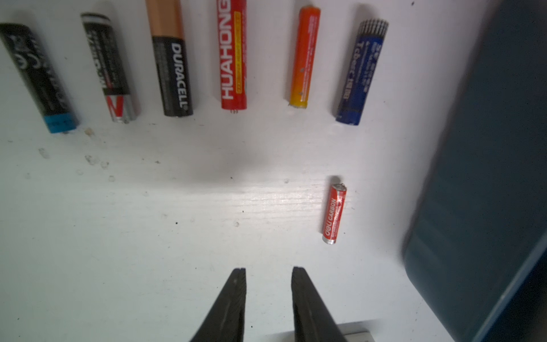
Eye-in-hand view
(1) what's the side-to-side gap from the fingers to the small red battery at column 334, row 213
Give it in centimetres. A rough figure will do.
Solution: Close to 4 centimetres to the right.
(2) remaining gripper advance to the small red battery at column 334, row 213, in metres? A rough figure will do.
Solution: Approximately 0.04 metres.
